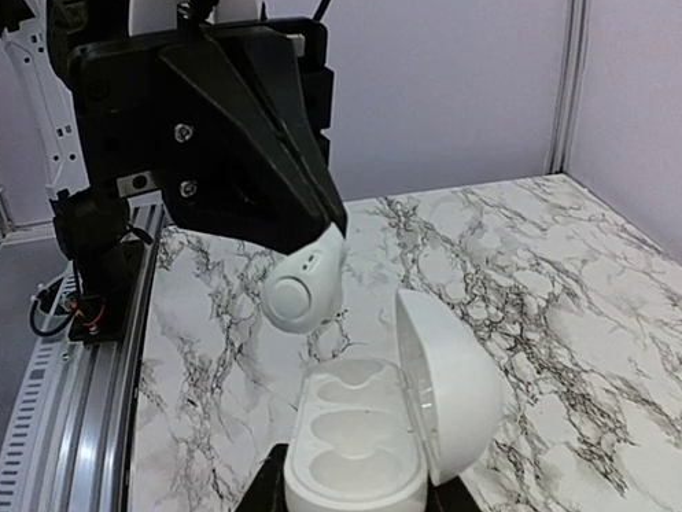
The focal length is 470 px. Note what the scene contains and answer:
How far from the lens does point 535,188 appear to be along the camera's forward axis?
750mm

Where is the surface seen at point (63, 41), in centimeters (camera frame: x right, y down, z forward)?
(-16.0, -11.9, 21.9)

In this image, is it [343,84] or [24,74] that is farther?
[343,84]

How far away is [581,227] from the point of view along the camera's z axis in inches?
25.40

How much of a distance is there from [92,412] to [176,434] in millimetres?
94

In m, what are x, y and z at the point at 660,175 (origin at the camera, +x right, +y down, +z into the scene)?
(0.484, -0.116, 0.596)

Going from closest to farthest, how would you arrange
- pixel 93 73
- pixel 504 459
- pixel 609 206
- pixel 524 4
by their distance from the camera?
1. pixel 93 73
2. pixel 504 459
3. pixel 524 4
4. pixel 609 206

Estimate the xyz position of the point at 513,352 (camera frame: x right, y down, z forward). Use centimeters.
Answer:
(17.5, 9.9, 45.3)

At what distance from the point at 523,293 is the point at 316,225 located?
18.65 inches

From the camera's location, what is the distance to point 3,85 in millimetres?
560

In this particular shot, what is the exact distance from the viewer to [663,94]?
1.828ft

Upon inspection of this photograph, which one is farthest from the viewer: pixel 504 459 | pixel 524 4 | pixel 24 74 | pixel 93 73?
pixel 524 4

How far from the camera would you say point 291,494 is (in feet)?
0.23

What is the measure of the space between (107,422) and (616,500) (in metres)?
0.45

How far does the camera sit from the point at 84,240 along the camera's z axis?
1.504ft

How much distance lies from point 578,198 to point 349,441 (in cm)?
76.8

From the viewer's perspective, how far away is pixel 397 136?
75.8cm

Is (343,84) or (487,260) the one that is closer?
(487,260)

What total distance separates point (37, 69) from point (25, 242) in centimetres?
38.1

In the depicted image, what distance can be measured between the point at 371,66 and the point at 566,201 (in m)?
0.38

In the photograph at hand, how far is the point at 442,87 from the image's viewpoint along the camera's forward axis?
0.73 meters

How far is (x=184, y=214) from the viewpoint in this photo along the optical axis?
15.8cm

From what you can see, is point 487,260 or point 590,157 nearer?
point 487,260
